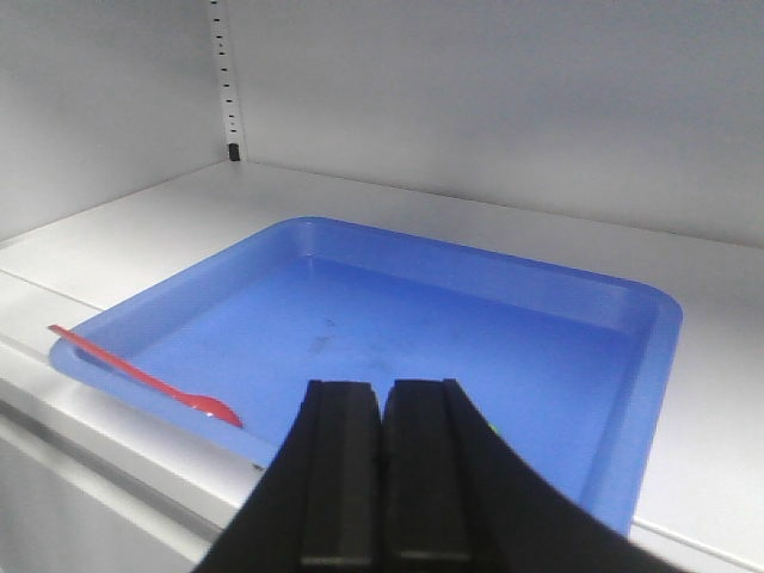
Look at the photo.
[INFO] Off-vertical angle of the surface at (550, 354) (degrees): 90
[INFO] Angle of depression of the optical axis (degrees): 28
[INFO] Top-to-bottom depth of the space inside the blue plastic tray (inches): 1.2
